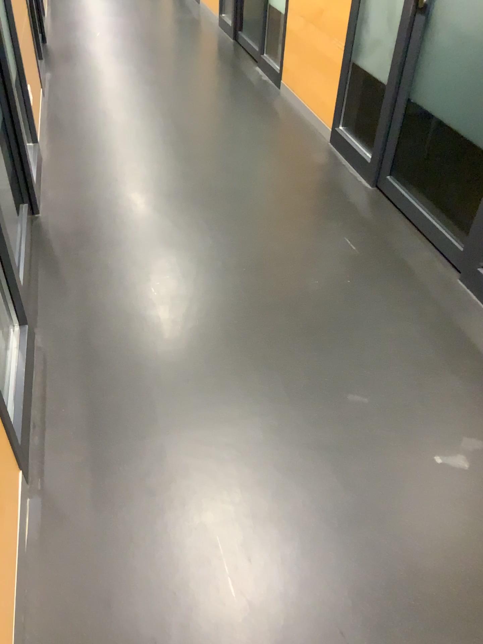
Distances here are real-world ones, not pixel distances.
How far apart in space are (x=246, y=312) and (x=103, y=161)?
1.59m

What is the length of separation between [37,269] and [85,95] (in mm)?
2336

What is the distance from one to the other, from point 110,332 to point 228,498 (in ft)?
2.68

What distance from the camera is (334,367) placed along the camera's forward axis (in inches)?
76.1

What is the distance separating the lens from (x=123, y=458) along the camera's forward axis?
1.60 m

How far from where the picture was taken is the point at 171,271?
91.7 inches

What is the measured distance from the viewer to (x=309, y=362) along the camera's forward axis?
1946 mm

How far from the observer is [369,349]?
2.01m

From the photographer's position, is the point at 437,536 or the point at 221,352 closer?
the point at 437,536

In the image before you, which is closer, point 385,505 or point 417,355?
point 385,505

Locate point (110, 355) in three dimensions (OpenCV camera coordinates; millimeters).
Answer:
(-466, 142, 1925)

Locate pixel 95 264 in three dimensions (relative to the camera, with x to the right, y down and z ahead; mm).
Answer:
(-634, -223, 2348)

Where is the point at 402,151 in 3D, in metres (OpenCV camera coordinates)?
(1.04, -1.05, 3.43)

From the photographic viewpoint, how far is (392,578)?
1.36m

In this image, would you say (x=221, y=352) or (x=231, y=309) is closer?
(x=221, y=352)

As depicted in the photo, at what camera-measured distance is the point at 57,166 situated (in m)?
3.12

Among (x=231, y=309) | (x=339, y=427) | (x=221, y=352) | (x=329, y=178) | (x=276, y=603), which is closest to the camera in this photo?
(x=276, y=603)

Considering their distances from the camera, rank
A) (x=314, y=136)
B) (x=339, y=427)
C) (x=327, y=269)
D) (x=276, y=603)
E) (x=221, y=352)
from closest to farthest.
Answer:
(x=276, y=603)
(x=339, y=427)
(x=221, y=352)
(x=327, y=269)
(x=314, y=136)

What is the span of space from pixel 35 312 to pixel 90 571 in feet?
3.35

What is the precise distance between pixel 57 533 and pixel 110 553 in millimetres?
156

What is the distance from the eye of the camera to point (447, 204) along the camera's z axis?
2.89 metres

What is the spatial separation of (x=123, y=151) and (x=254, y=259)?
4.50ft

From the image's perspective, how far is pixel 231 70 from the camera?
15.4 ft
